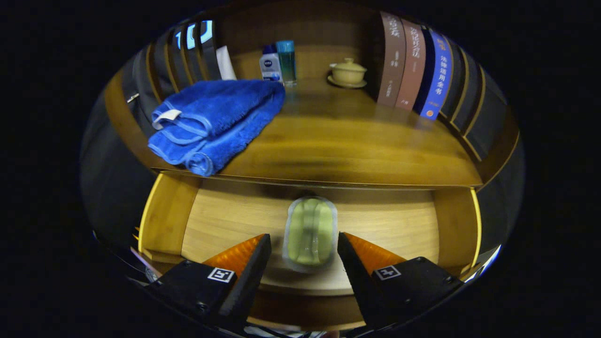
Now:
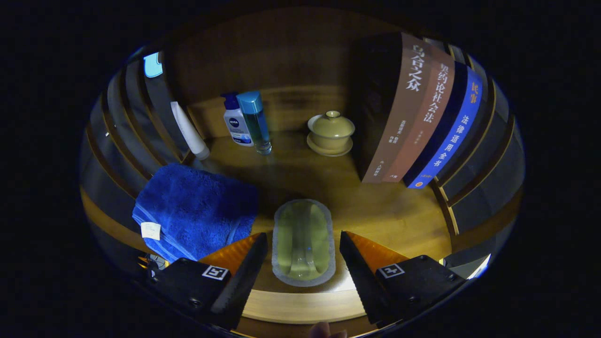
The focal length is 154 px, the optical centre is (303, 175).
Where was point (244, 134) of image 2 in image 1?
[275, 72]
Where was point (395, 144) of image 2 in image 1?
[396, 68]
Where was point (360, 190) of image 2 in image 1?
[375, 109]
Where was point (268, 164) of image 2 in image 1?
[292, 93]
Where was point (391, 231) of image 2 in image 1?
[410, 137]
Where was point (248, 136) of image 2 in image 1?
[278, 73]
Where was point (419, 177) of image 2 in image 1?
[428, 104]
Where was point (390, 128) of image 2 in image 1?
[389, 56]
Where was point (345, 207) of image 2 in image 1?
[363, 115]
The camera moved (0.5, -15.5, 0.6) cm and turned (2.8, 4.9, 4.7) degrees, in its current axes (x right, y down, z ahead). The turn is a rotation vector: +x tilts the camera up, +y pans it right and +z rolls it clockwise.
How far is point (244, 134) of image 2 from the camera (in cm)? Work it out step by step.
In image 1: (275, 72)
Lens distortion: too large to triangulate
Estimated depth: about 27.8 cm
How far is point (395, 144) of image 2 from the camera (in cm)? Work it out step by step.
In image 1: (396, 68)
Lens distortion: too large to triangulate
Estimated depth: about 16.4 cm
